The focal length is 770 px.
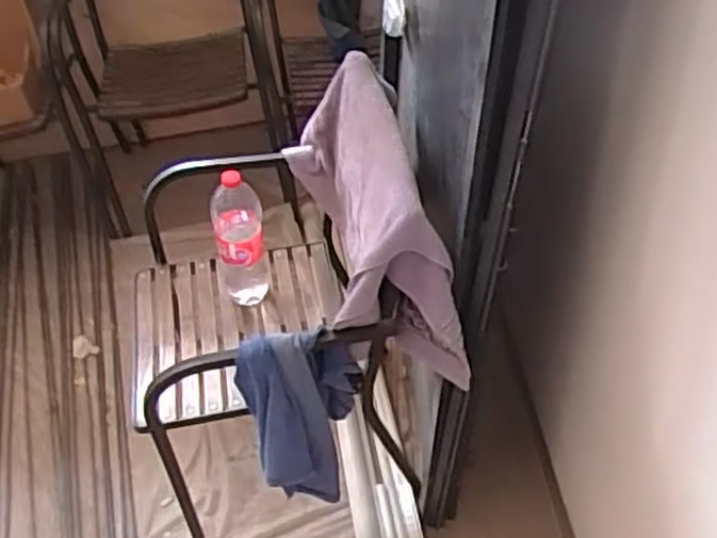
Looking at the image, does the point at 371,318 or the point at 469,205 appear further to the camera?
the point at 371,318

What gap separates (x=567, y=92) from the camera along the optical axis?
40.11 inches

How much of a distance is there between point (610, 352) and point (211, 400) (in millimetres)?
670

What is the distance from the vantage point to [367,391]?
4.588ft

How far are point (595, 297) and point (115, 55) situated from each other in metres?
1.587

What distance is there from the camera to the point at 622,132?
1044 mm

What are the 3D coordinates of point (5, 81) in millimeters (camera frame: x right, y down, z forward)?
(-922, -491, 2064)

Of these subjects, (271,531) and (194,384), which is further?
(271,531)

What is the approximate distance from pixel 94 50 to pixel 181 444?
113.3 cm

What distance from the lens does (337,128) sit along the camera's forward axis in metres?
1.395

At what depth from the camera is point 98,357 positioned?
6.642 feet

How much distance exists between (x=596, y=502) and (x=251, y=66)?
1.484 meters

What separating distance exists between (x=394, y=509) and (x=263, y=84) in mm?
1216

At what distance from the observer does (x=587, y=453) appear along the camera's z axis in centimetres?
126.0

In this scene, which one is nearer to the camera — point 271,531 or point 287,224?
point 271,531

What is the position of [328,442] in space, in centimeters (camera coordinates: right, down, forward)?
(-4.8, 28.5, 126.9)

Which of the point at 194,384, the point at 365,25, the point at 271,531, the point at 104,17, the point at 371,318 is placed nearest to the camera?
the point at 371,318

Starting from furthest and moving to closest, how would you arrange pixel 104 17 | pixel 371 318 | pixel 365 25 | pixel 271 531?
pixel 104 17
pixel 365 25
pixel 271 531
pixel 371 318

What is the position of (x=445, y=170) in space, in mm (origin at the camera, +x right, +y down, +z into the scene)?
(147, -165, 1295)

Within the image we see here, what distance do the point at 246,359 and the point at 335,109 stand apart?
507mm

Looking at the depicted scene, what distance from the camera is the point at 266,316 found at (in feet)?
5.035

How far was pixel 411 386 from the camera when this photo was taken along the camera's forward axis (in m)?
1.937

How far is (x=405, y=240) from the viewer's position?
3.532ft
